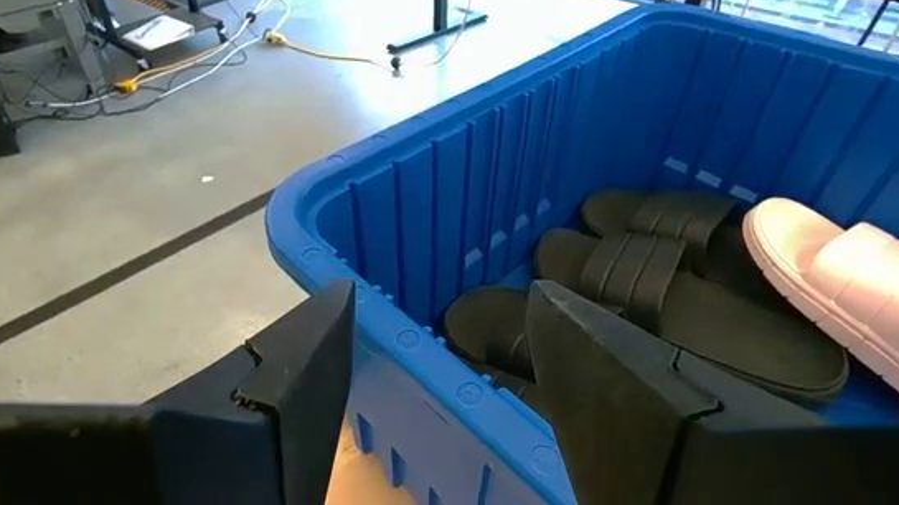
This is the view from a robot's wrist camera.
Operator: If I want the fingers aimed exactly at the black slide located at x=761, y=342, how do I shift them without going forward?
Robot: That's 26.4cm right and 16.5cm down.
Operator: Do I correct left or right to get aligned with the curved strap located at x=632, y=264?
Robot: Right.
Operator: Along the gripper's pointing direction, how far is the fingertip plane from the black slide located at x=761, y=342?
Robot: 23.6cm along the approach axis.
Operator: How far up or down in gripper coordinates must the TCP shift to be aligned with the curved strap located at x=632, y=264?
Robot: Move the gripper 12.6cm down.
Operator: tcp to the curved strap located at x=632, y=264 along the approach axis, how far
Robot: About 28.5cm.
